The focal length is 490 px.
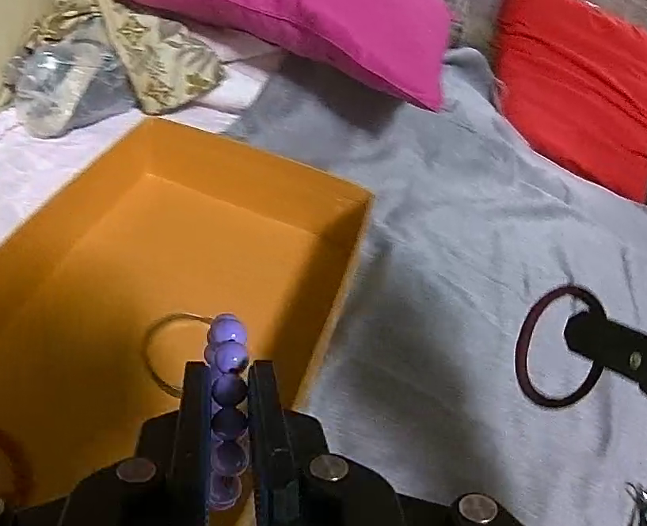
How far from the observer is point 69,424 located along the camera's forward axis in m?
0.239

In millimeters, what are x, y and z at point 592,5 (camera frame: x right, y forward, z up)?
(597, 805, 516)

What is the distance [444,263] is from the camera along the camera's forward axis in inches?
17.20

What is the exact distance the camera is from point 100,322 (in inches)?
11.52

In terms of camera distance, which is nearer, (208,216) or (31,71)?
(208,216)

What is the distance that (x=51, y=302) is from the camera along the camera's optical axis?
29.2 cm

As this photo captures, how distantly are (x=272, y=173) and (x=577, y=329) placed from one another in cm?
26.2

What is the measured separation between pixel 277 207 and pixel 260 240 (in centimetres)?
3.3

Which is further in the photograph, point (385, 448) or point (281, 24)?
point (281, 24)

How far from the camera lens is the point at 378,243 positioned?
425mm

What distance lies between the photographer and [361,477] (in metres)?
0.081

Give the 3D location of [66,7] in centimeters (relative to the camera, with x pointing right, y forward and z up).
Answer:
(-31.3, 49.7, 33.3)

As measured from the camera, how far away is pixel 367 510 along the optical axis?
7.2cm

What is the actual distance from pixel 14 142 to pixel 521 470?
0.551 metres

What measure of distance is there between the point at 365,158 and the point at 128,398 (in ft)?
1.206

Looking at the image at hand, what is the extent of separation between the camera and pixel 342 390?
30.7cm

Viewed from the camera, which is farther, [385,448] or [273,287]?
[273,287]

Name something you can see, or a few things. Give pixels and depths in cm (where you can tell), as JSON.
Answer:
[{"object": "orange box", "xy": [260, 182], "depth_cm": 38.8}, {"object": "purple bead bracelet", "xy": [227, 387]}, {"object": "thin metal bangle", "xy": [163, 349]}]
